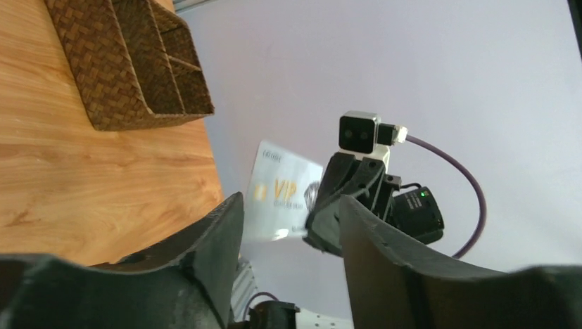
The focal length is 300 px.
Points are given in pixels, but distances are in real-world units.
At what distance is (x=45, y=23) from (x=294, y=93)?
0.522 m

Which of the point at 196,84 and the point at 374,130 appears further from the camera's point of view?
the point at 196,84

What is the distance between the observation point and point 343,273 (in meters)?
0.796

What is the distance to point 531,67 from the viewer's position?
69.8 centimetres

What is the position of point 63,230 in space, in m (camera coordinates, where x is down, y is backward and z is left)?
(0.067, -0.306, 0.230)

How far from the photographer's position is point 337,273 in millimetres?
798

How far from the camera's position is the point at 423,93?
74.3cm

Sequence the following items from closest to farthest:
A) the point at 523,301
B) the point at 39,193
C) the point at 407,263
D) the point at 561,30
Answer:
1. the point at 523,301
2. the point at 407,263
3. the point at 39,193
4. the point at 561,30

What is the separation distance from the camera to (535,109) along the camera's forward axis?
70.1 centimetres

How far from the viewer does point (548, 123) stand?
2.291 ft

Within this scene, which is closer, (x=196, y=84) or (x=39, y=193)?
(x=39, y=193)

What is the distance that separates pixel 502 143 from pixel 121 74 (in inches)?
31.39

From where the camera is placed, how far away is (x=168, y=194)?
0.519 metres

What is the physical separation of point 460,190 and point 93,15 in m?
0.783

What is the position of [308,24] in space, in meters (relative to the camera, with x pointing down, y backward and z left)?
(-0.358, -0.778, -0.045)

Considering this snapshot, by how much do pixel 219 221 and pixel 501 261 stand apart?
858 mm

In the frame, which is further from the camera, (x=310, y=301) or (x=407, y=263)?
(x=310, y=301)

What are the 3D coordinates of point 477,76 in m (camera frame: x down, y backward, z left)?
(-0.211, -0.721, -0.448)

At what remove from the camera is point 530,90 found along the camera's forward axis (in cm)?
70.2

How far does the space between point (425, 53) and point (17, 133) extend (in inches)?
30.69

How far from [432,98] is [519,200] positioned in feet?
1.059

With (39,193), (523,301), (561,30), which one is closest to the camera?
(523,301)

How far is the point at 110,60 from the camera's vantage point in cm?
36.6
